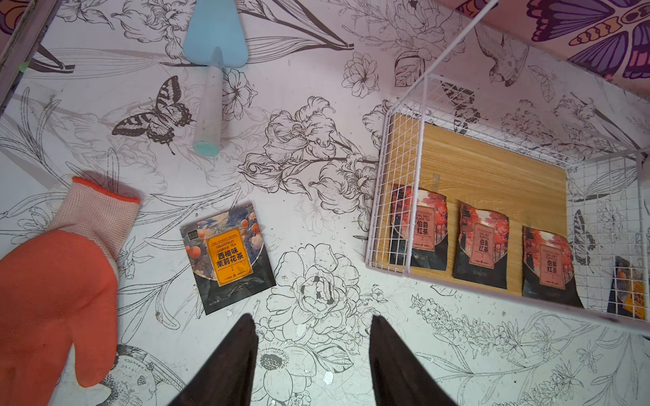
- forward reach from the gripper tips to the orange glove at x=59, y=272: 9.9 cm
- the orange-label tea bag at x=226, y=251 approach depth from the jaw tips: 13.4 cm
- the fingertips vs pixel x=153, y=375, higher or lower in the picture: higher
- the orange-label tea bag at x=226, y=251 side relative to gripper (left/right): left
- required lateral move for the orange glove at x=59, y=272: left
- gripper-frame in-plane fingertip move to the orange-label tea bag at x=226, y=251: left 9.5 cm / down 7.1 cm
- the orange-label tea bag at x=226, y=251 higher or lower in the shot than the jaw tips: higher
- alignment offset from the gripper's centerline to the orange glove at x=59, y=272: left 23.9 cm / down 6.6 cm
